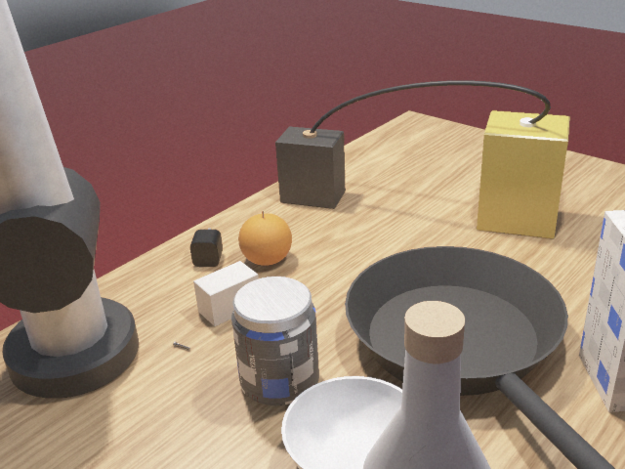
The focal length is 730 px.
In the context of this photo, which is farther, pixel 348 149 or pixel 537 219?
pixel 348 149

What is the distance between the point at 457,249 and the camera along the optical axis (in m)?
0.900

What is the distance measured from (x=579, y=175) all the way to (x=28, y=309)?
0.839 metres

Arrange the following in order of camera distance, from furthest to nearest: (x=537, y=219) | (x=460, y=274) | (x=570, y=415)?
1. (x=537, y=219)
2. (x=460, y=274)
3. (x=570, y=415)

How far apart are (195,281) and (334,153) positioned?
30.7 cm

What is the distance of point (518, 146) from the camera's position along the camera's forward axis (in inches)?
36.93

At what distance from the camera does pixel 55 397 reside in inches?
30.00

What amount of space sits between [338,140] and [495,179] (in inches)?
9.21

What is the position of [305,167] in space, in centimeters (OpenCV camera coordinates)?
(-1.1, -9.8, 106.9)

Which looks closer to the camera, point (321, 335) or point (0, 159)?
point (0, 159)

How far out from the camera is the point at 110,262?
8.873 ft

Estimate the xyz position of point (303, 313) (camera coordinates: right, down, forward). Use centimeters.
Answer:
(-0.9, 7.5, 69.9)

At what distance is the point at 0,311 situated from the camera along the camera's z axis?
2.472 meters

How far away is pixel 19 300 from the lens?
70.9 centimetres

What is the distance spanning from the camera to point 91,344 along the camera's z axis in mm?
783

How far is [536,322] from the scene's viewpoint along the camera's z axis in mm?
822

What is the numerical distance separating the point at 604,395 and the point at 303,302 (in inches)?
12.29
